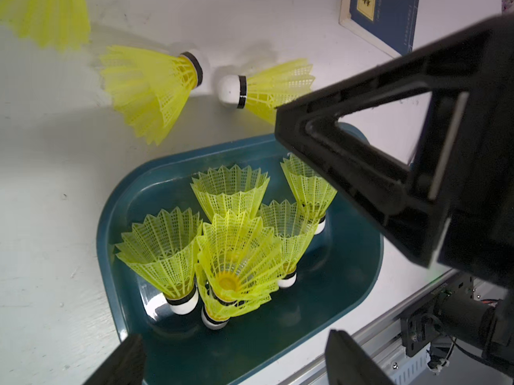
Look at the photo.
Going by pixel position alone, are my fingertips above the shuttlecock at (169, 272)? no
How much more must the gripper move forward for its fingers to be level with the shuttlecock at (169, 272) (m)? 0.077 metres
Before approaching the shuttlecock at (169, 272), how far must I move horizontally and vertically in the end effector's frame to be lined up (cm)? left 4.8 centimetres, down 3.9 centimetres
